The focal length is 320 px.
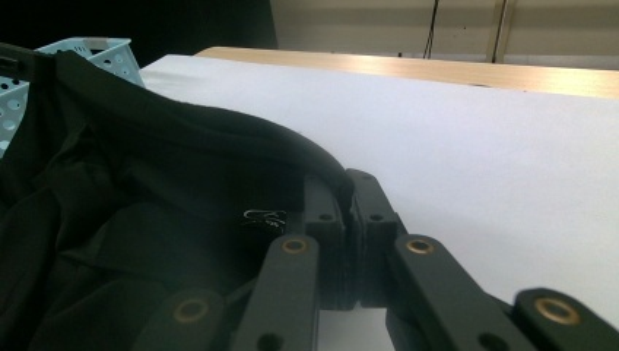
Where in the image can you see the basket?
[89, 50]

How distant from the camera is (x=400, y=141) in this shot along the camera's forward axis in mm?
279

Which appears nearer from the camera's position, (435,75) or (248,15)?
(435,75)

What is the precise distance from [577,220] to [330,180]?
0.176 m

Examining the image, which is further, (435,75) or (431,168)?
(435,75)

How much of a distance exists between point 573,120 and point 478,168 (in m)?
0.101

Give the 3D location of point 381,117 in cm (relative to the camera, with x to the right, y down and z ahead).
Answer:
(7.2, -5.6, 31.2)

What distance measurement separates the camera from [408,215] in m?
0.216

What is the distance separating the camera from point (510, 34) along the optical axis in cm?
121.2

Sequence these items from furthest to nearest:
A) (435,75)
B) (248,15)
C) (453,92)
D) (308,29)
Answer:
1. (308,29)
2. (248,15)
3. (435,75)
4. (453,92)

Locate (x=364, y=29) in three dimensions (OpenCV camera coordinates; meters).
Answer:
(0.252, -0.659, 1.440)

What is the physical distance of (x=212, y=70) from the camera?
0.498m

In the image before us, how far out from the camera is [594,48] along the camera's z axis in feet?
3.686

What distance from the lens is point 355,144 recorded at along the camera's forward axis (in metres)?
0.287

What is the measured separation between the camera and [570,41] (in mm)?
1142

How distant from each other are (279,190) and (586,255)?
6.75 inches

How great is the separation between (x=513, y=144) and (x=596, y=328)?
0.237 metres

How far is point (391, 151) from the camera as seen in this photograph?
27.1cm
